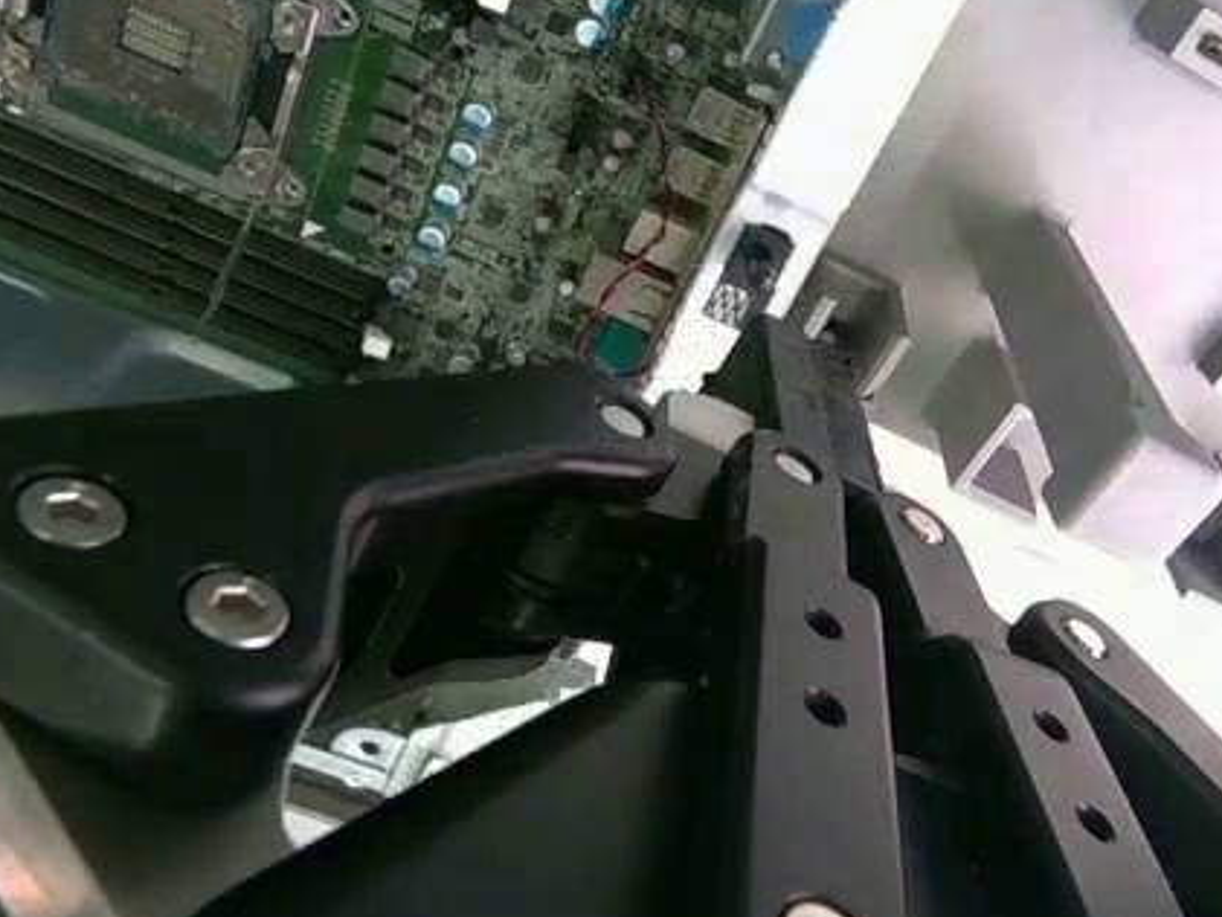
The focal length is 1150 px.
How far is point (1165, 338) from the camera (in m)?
0.378
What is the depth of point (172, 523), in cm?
7.5
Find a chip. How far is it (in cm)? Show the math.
Pixel: (161, 42)
Edges: (50, 2), (257, 72)
Span in pixels = √((257 − 50)² + (72 − 2)²) = 219 px
Real span ≈ 5.9 cm
Distance from the camera = focal length × real span / span in pixels = 1150 × 5.9 / 219 = 31.0 cm
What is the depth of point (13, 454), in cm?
7.4
